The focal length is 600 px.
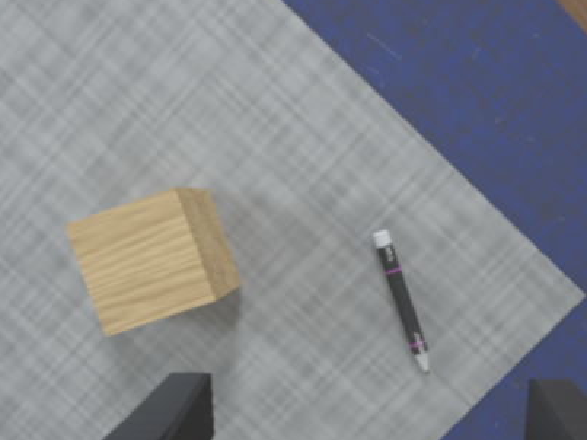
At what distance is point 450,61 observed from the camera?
1.111 ft

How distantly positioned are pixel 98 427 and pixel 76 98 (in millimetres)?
197

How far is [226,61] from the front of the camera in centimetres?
35.6

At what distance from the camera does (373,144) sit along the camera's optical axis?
345 mm

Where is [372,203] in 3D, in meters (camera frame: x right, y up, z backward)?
(0.046, 0.010, -0.346)

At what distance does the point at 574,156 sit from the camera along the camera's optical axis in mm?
330

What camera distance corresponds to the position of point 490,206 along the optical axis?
337 mm

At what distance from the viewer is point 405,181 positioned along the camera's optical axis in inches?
13.51

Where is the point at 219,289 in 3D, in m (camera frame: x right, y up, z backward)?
(-0.038, -0.036, -0.313)

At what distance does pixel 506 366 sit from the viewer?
338 millimetres

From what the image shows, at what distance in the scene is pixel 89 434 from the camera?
1.230 feet
